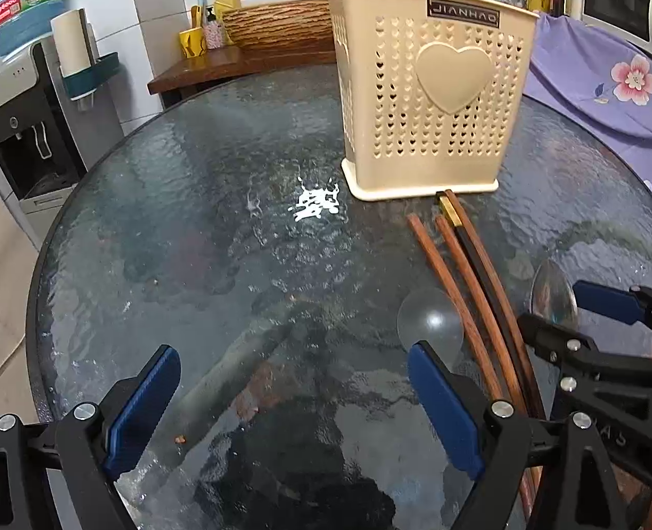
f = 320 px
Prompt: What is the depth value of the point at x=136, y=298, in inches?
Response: Its depth is about 7 in.

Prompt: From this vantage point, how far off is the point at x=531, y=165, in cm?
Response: 28 cm.

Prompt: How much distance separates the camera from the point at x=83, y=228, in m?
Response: The depth is 0.24 m.

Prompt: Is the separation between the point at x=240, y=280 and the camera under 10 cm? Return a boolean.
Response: false

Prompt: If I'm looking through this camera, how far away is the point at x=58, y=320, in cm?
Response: That's 17 cm.

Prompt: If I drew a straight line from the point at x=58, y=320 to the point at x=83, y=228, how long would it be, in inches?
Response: Approximately 4 in.

